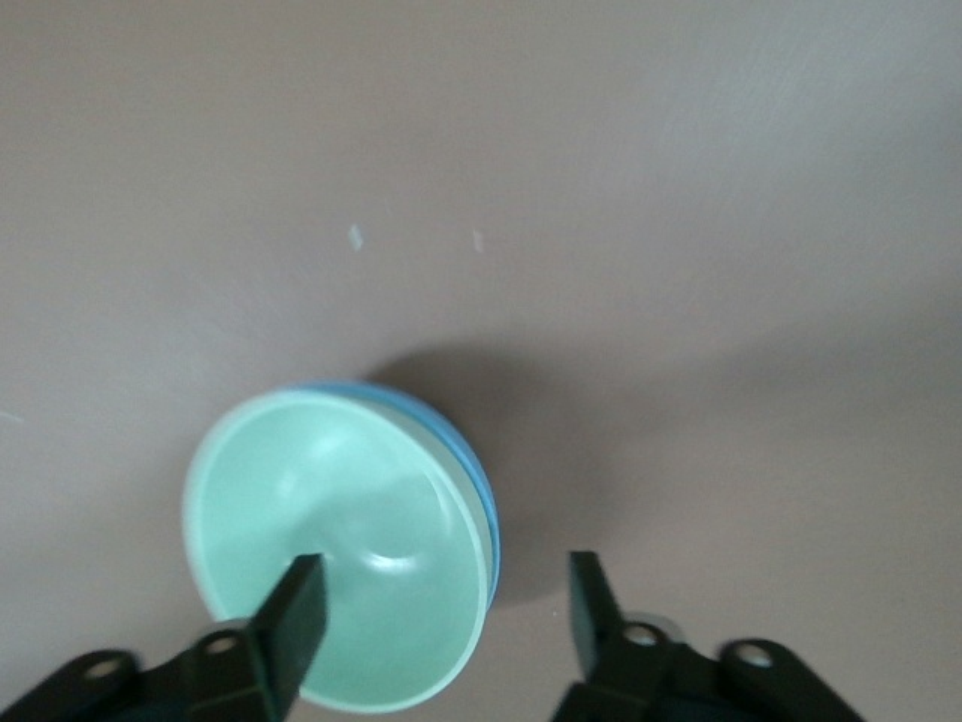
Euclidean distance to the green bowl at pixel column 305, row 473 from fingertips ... 96 millimeters
